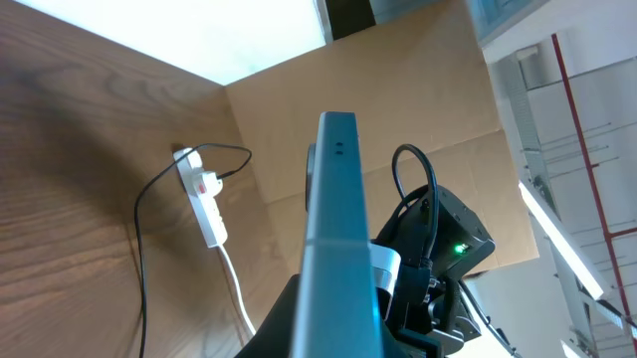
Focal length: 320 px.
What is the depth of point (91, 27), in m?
0.50
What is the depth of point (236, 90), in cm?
105.5
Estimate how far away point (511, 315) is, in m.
3.61
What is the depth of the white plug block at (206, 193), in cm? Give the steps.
Real size ≈ 19.3 cm
Edges: (191, 153), (224, 240)
Size in the image = √((224 - 191)² + (240 - 153)²) = 93 px
Depth = focal length · real size / size in the image = 320 · 19.3 / 93 = 66.4 cm
